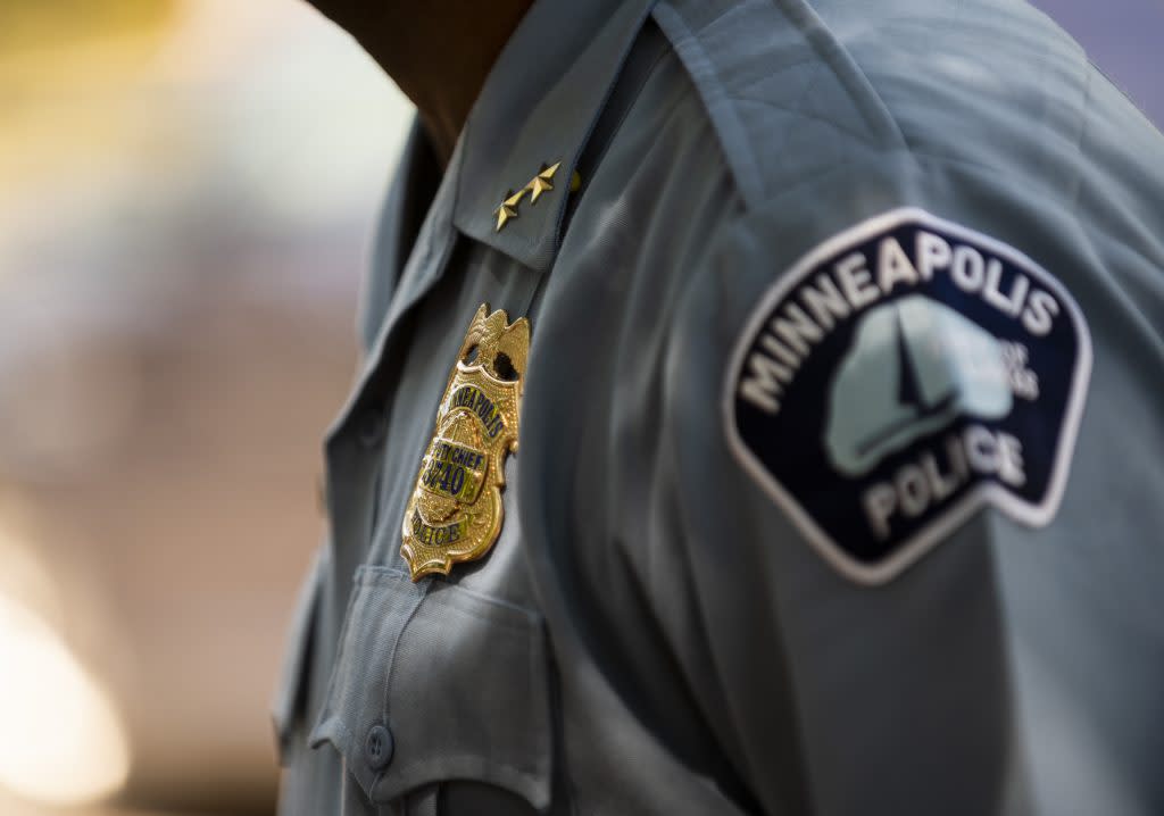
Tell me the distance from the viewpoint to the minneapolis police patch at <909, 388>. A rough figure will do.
450mm.
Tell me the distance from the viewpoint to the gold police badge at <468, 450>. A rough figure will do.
557mm.
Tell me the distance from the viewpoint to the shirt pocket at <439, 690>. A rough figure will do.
539mm.
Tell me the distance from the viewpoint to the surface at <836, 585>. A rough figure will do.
452mm.
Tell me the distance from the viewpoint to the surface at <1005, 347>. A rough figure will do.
456mm.
